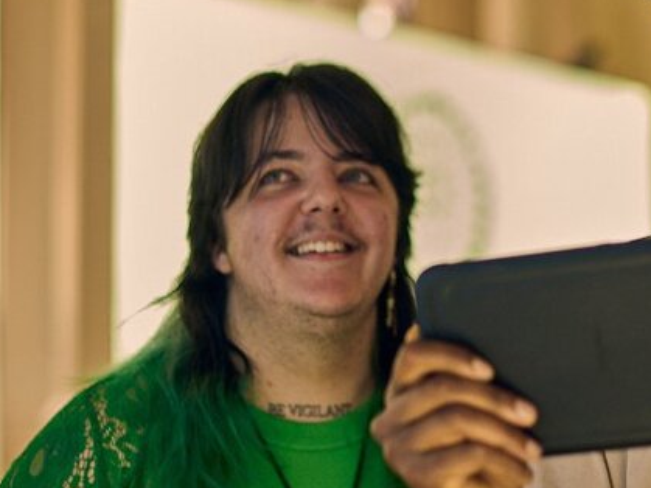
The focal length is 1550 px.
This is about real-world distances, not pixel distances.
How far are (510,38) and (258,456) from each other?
287 inches

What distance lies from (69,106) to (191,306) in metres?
5.24

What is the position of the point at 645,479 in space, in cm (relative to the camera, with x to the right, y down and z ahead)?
(34, 25, 163)

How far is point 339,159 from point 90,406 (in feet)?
1.61

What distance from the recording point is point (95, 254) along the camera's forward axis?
633 cm

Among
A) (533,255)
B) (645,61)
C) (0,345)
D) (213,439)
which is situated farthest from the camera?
(645,61)

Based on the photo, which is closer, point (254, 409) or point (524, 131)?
point (254, 409)

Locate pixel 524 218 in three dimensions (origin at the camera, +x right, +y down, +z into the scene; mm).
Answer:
(959, -123, 7461)

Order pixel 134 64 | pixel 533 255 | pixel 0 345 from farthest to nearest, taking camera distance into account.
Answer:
pixel 0 345, pixel 134 64, pixel 533 255

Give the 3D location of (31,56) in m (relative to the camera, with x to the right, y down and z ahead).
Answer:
(-1.40, -0.90, 7.59)

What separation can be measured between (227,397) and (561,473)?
2.27 ft

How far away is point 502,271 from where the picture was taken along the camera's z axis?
4.28 feet

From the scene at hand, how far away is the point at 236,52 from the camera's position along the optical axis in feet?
19.0

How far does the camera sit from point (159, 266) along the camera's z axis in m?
5.30

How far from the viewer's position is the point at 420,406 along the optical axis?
130cm

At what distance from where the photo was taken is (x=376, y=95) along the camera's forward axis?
2.33m

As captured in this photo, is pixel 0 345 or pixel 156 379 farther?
pixel 0 345

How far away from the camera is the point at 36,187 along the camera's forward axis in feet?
24.7

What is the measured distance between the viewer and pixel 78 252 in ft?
21.1

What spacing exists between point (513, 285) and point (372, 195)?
970mm

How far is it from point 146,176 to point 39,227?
230 centimetres

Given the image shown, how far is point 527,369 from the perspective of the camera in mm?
1317

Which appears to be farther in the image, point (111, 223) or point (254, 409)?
point (111, 223)
